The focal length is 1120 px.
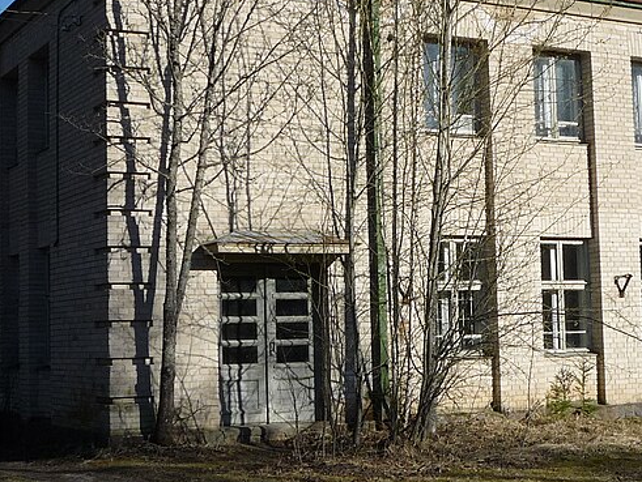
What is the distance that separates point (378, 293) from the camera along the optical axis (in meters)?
14.6

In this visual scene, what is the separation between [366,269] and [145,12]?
4529 mm

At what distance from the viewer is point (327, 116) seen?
15358 millimetres

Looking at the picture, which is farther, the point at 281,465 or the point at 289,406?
the point at 289,406

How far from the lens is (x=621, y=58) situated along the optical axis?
57.3 feet

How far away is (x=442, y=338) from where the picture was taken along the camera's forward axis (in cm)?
1310

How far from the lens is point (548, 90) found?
56.7ft

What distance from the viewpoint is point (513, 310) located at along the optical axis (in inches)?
634

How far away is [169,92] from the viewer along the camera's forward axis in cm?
1462

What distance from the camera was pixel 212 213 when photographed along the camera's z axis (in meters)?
14.8

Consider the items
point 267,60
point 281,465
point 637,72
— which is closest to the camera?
point 281,465

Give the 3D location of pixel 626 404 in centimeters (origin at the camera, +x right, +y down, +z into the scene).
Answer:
(472, 252, 1704)

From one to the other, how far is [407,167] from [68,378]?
215 inches

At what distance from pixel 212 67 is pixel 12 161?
18.7 ft

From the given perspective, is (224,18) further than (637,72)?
No

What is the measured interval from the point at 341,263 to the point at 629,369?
5.23 meters

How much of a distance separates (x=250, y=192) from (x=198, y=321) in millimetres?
1861

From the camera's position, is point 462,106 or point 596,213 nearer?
point 462,106

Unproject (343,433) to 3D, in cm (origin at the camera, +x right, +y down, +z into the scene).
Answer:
(27, 227, 1326)

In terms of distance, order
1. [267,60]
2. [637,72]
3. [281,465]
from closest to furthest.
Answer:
[281,465] → [267,60] → [637,72]

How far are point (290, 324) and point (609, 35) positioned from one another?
6.91 m

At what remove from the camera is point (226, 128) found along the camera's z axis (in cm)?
1491

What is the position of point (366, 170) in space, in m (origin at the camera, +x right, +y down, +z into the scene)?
(0.61, -0.95, 15.00)
